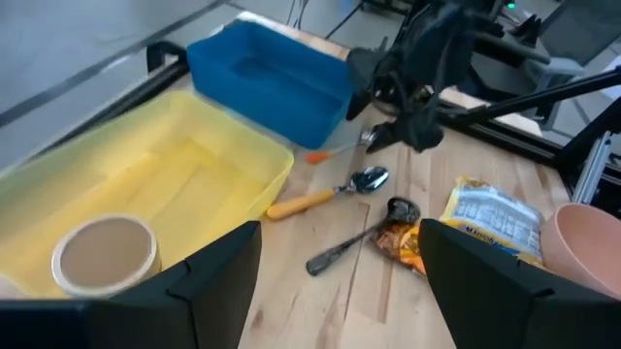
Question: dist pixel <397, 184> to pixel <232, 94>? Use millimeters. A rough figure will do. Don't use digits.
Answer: Two hundred eighty-nine millimetres

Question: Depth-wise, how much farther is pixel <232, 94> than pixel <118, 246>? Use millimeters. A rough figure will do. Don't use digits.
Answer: Two hundred seventy-four millimetres

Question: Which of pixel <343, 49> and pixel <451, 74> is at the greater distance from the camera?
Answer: Pixel <343, 49>

